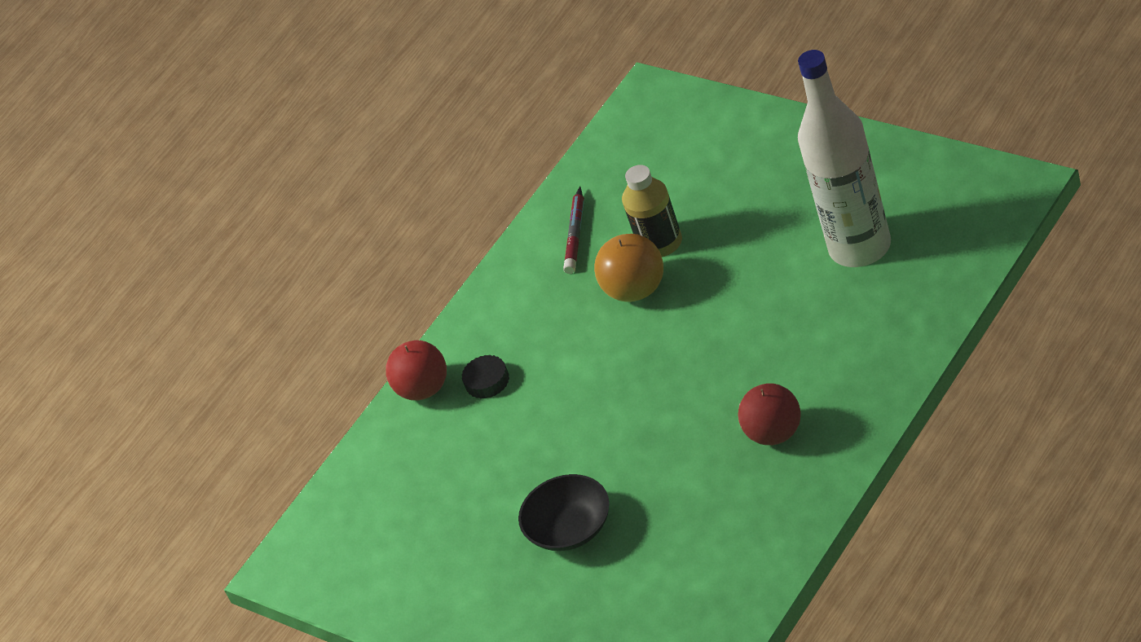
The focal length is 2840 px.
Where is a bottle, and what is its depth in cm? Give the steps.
Position in the image: (650, 210)
Endpoints: (627, 218), (671, 204)
Size in the image = √((671 - 627)² + (218 - 204)²) = 46 px
Physical size ≈ 5.5 cm
Distance from the camera = focal length × physical size / size in the image = 2840 × 5.5 / 46 = 339.6 cm
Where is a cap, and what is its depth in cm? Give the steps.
Position in the image: (485, 376)
Endpoints: (464, 385), (506, 368)
Size in the image = √((506 - 464)² + (385 - 368)²) = 45 px
Physical size ≈ 5.4 cm
Distance from the camera = focal length × physical size / size in the image = 2840 × 5.4 / 45 = 340.8 cm
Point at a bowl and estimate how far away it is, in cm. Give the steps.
Position in the image: (564, 512)
Endpoints: (519, 512), (608, 512)
Size in the image = 608 - 519 = 89 px
Physical size ≈ 10.1 cm
Distance from the camera = focal length × physical size / size in the image = 2840 × 10.1 / 89 = 322.3 cm
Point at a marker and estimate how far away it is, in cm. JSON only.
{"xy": [574, 232], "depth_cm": 350.3}
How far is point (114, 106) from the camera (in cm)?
523.2
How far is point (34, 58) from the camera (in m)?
5.393
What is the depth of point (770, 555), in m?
3.101
